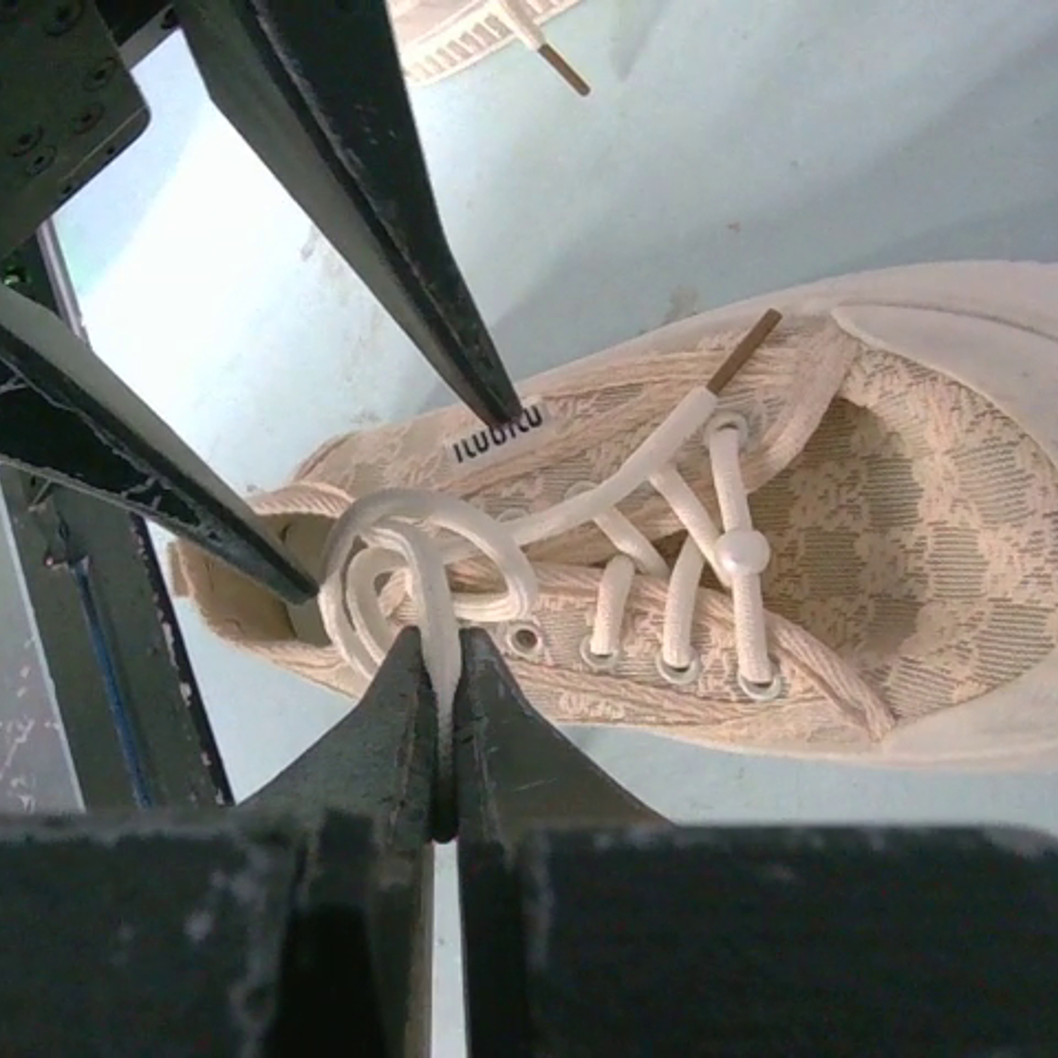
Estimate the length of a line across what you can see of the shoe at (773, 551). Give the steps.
Physical size ≈ 8.7 cm
Endpoints: (773, 296), (773, 752)
Size in the image = 752 − 296 = 456 px
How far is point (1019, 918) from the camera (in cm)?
3.2
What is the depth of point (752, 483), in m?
0.18
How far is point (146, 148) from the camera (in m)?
0.42
